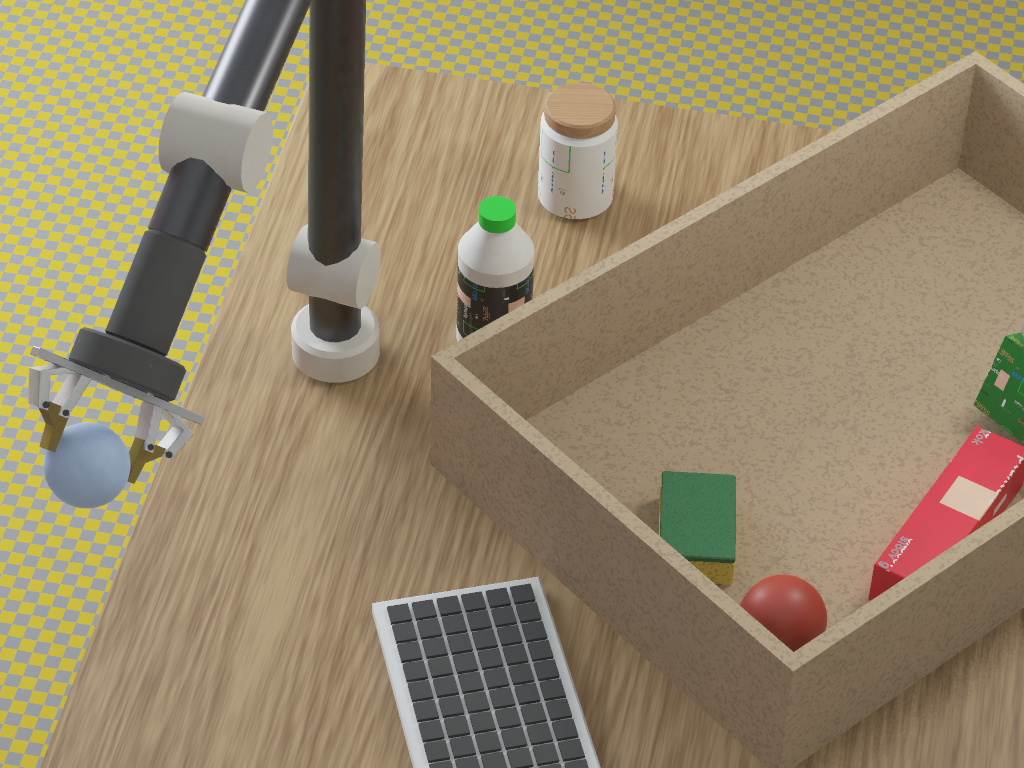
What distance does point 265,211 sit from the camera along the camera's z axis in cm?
259.8

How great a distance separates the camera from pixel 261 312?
8.229 feet

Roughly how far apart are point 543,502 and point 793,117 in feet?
5.08

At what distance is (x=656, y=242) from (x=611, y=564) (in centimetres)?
30.4

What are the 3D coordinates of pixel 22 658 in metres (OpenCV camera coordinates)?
(-0.501, 0.281, 3.083)

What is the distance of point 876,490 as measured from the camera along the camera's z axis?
2377 millimetres

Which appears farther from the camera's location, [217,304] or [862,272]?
[217,304]

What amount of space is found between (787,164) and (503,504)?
390 mm

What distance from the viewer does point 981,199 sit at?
2627mm

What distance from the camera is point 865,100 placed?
375.1 cm

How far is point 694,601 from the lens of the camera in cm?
215.7

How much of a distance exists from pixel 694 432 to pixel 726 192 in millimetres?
199

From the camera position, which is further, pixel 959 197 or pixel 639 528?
pixel 959 197

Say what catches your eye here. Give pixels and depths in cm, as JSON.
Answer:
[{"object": "sponge", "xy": [701, 520], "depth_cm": 230.7}, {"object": "ball", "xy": [87, 466], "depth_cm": 195.5}]

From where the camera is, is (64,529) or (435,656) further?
(64,529)

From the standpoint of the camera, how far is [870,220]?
260.4cm

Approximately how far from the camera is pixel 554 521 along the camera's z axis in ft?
7.44

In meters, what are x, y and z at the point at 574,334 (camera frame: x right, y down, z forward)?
(0.050, -0.039, 2.398)
